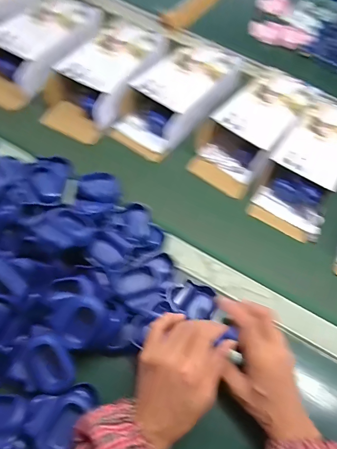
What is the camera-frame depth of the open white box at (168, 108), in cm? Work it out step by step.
Edges: (123, 145), (223, 49)
Physical span across the line of sight ≈ 22.9 cm
Span in pixels = √((223 - 123)² + (145 - 49)²) = 139 px
Focal length ≈ 340 px
Depth = focal length × physical span / span in pixels = 340 × 22.9 / 139 = 56.0 cm
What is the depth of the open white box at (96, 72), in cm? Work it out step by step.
Edges: (137, 25), (57, 132)
Physical span across the line of sight ≈ 21.5 cm
Span in pixels = √((137 - 57)² + (132 - 25)²) = 134 px
Depth = focal length × physical span / span in pixels = 340 × 21.5 / 134 = 54.6 cm
